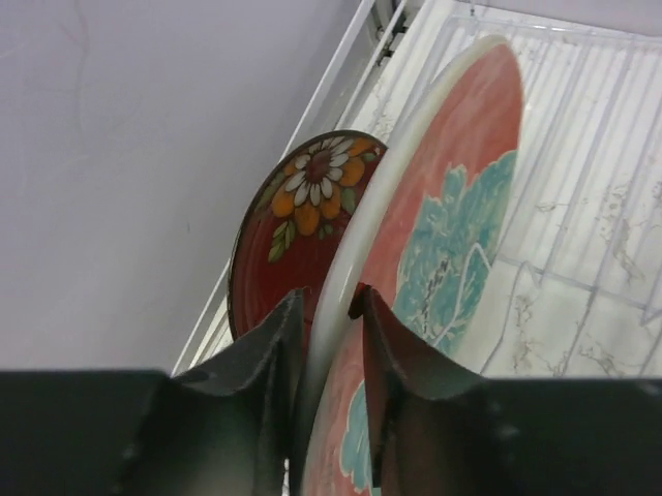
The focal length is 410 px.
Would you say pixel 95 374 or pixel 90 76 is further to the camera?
pixel 90 76

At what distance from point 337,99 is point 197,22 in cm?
17.1

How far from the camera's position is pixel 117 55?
23.2 cm

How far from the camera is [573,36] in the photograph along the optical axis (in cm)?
32.9

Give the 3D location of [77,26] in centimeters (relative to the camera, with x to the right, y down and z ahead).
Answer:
(-13.6, -11.7, 21.0)

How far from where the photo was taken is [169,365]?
0.38 metres

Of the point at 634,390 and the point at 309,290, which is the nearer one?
the point at 634,390

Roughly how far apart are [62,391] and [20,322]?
27.7 cm

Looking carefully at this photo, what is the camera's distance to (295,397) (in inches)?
4.04

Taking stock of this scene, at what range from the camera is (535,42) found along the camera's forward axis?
0.34 m

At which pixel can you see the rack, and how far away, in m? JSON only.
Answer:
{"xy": [610, 155], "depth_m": 0.295}

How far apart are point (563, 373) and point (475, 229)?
0.380 feet

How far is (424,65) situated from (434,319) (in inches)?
9.60

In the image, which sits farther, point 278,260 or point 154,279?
point 154,279

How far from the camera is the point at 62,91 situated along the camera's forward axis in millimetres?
216

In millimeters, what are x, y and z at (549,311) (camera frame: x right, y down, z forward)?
(147, 43, 278)

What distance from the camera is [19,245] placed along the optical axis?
22.9cm

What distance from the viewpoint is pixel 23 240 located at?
0.23 metres
